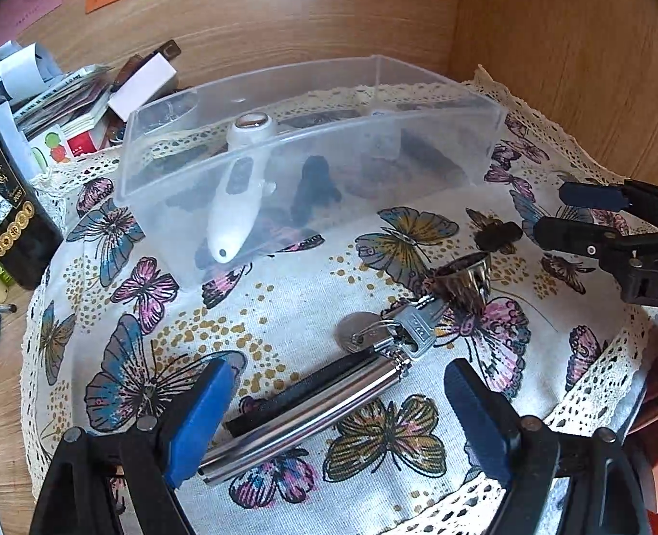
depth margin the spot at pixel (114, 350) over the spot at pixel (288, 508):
39 millimetres.
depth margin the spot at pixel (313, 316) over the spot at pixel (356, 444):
40 millimetres.
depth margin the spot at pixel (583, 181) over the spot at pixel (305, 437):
147 millimetres.
